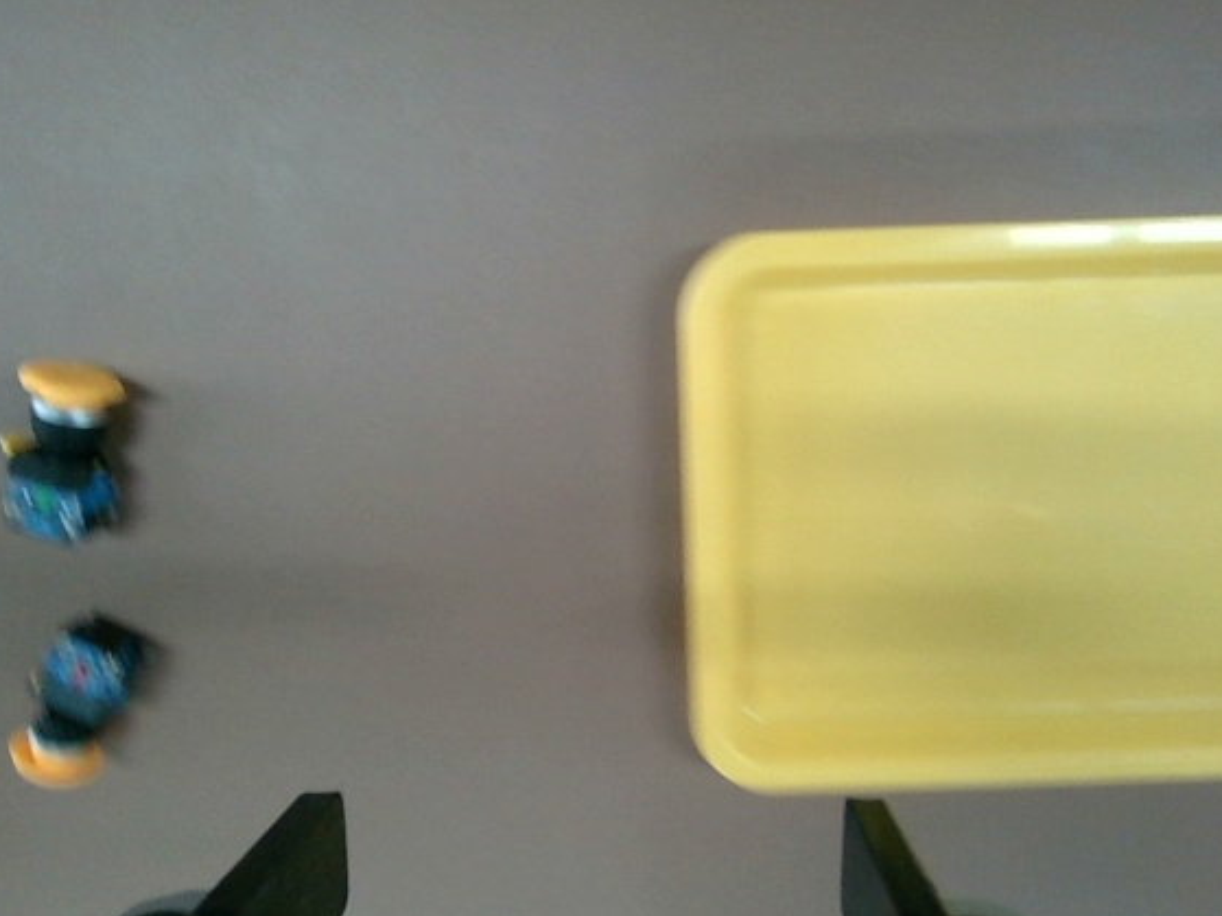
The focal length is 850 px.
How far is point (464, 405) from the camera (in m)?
0.401
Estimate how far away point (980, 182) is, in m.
0.371
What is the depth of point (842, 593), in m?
0.422
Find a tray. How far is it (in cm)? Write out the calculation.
Location: (1026, 508)
Opposite edges: (1011, 223), (1032, 786)
Size in pixels = √((1032 − 1011)² + (786 − 223)²) = 563 px
True size ≈ 26.9 cm
Distance from the camera = focal length × true size ÷ size in pixels = 850 × 26.9 ÷ 563 = 40.6 cm
